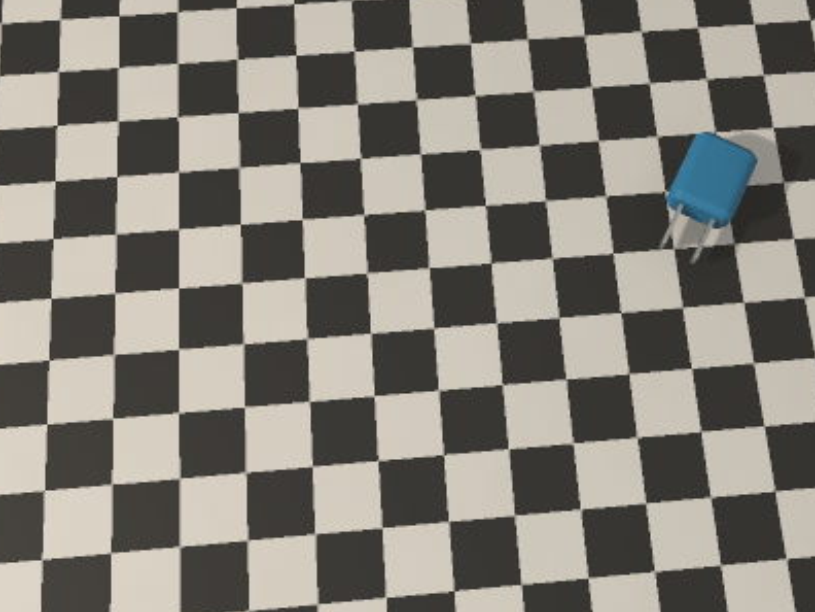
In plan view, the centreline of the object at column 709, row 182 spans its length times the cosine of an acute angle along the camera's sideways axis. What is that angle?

Roughly 62°

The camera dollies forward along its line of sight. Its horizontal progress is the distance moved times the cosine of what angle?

Roughly 74°

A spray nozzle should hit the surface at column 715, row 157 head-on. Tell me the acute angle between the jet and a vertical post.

Roughly 0°

